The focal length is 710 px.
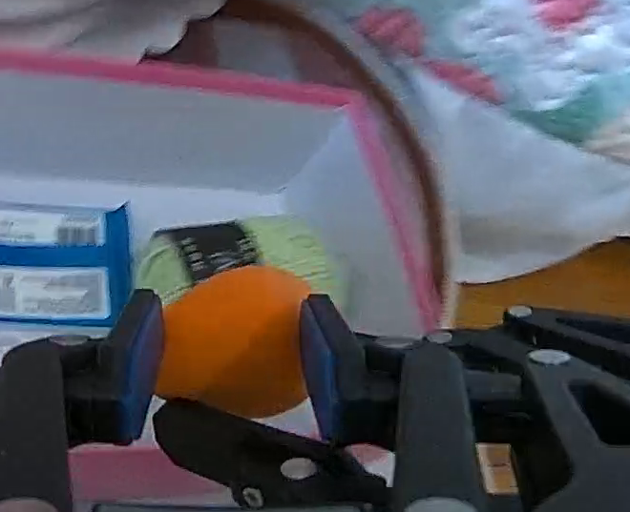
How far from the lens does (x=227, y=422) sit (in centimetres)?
14.5

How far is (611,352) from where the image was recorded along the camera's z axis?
164 millimetres

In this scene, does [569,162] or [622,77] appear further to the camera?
[569,162]

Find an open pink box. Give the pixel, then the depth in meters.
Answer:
(104, 74), 0.344 meters

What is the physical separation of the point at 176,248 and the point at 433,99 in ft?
0.605

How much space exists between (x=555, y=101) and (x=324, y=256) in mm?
169

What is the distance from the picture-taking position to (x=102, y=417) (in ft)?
0.318

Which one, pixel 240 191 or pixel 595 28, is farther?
pixel 240 191

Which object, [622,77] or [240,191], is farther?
[240,191]

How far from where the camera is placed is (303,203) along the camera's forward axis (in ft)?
1.522

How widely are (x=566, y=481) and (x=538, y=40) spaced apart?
35.0 centimetres

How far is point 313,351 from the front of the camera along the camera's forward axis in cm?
13.0

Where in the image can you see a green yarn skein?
[276,252]

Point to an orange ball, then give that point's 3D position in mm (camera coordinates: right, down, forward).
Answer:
[235, 348], at (-16, 19, 147)

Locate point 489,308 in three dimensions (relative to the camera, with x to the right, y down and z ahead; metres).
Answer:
(0.137, 0.043, 0.550)

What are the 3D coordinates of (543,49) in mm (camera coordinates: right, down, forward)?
(133, -113, 381)

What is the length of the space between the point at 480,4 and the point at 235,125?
6.13 inches

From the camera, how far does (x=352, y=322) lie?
0.411 m

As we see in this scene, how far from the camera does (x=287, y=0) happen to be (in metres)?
0.399

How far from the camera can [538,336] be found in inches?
6.91
